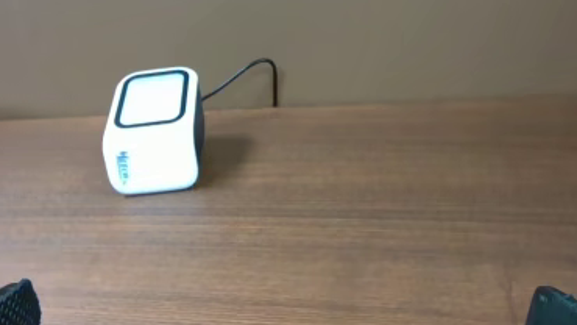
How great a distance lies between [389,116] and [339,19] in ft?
0.415

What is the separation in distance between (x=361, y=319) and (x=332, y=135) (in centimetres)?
26.2

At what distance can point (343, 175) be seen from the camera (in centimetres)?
49.0

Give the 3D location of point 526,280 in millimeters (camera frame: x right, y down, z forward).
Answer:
(161, 79, 349)

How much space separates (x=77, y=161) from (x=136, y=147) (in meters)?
0.147

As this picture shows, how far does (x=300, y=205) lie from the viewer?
1.498 feet

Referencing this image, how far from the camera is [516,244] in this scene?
0.380 m

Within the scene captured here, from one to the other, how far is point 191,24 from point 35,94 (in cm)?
26.2

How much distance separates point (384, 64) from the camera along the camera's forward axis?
0.600m

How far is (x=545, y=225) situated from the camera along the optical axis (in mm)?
394

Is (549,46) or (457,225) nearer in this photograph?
(457,225)

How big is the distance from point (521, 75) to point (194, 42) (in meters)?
0.393

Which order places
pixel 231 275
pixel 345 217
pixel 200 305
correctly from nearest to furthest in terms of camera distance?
pixel 200 305 < pixel 231 275 < pixel 345 217

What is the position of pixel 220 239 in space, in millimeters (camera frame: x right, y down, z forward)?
(-56, 64, 427)

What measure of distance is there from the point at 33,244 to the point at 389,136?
14.24 inches

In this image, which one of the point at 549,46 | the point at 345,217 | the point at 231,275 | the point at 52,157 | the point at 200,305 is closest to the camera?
the point at 200,305

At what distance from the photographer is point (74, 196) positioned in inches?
20.25

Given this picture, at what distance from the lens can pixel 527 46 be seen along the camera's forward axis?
563 millimetres

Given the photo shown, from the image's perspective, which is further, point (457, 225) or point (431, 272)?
point (457, 225)

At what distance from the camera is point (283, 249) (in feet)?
1.332

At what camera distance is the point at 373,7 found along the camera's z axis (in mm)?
565

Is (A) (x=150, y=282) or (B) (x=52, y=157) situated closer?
(A) (x=150, y=282)

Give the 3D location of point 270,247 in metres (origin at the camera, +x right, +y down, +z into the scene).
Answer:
(-0.014, 0.067, 0.410)
